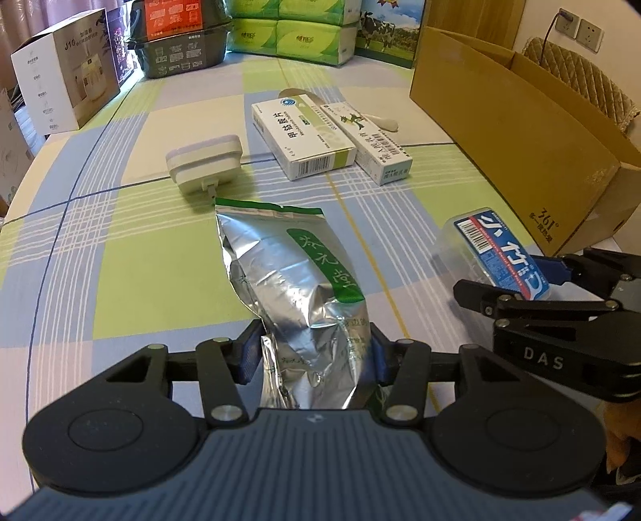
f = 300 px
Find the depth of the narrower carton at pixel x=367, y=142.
About 27.8 cm.
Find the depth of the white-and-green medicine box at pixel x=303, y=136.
About 27.9 cm.
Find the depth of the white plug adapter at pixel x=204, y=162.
About 21.5 cm.
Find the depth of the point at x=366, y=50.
About 52.1 cm.
